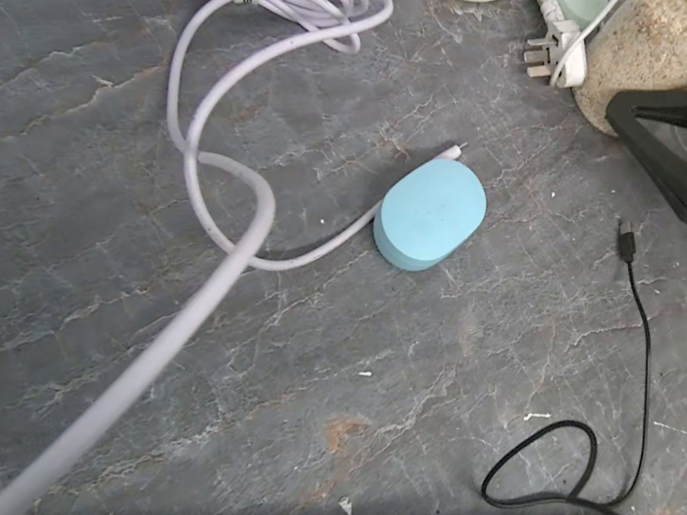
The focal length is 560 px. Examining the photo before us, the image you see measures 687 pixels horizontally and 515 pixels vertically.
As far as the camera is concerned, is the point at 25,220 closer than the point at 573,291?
Yes

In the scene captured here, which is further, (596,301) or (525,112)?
(525,112)

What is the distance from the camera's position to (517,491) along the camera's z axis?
262 mm

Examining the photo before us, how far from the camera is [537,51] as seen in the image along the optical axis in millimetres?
345

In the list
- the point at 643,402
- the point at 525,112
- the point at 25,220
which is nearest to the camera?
the point at 25,220

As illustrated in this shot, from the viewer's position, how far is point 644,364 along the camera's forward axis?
11.60 inches

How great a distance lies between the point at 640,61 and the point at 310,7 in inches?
7.35

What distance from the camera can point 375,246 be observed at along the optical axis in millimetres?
286

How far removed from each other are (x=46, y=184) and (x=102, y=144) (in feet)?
0.086

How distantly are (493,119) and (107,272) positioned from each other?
207 millimetres

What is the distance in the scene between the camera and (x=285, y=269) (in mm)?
276

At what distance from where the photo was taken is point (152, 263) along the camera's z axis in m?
0.267

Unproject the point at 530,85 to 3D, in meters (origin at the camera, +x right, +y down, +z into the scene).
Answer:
(0.118, -0.102, 0.337)

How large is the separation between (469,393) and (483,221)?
0.089m

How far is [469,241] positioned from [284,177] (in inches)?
3.86

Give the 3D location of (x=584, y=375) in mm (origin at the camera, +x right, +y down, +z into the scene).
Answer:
(132, 62, 285)

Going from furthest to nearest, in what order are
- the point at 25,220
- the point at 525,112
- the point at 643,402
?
the point at 525,112 > the point at 643,402 > the point at 25,220

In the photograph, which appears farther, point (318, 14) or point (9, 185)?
point (318, 14)

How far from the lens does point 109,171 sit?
275 millimetres

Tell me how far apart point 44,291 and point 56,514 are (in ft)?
0.255

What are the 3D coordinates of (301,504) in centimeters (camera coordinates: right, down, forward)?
(-1.4, 9.6, 24.7)

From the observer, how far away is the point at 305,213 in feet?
0.935

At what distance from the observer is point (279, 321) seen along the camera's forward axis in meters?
0.268
